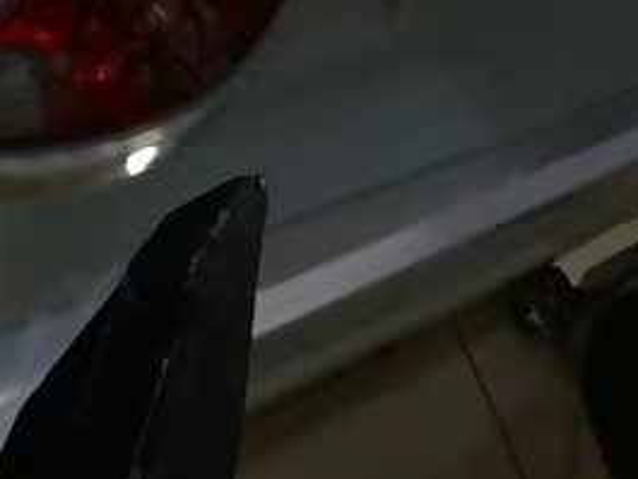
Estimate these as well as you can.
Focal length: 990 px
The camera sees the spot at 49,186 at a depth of 25.4 cm.
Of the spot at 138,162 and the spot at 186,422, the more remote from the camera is the spot at 138,162.
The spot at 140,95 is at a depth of 28.8 cm.
